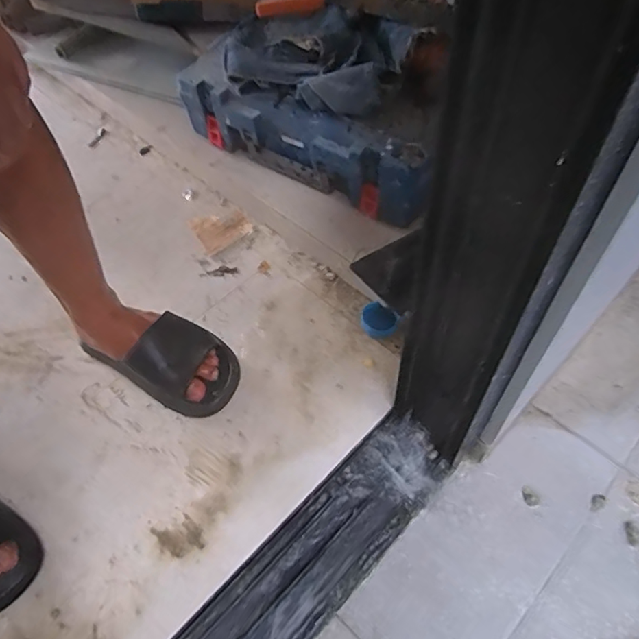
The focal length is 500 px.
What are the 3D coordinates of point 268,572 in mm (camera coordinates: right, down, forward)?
(-63, 311, 611)

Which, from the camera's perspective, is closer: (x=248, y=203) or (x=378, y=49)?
(x=378, y=49)

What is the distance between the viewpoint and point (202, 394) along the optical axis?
0.698m

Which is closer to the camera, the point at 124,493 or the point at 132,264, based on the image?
the point at 124,493

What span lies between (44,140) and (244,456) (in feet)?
1.430

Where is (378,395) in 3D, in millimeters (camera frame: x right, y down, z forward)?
(83, 108, 703)

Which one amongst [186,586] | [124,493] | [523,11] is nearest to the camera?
[523,11]

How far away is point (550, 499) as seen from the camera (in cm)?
66.5

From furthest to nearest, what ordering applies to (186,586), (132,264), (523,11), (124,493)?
(132,264) > (124,493) > (186,586) > (523,11)

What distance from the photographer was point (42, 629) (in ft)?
1.840

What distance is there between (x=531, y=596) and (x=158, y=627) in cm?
44.0

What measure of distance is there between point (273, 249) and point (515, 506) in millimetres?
550

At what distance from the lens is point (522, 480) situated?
0.683 m

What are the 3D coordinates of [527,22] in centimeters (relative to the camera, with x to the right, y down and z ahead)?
(10.9, -15.6, 26.2)

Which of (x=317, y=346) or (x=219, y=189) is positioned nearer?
(x=317, y=346)

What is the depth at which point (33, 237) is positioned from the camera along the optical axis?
0.544 metres

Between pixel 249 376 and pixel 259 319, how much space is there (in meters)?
0.105

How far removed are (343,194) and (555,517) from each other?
0.581 meters

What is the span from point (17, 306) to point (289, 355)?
18.81 inches

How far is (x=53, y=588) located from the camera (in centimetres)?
58.4

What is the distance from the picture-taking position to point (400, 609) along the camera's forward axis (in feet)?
1.968

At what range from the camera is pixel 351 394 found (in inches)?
27.79

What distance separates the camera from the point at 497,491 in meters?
0.675
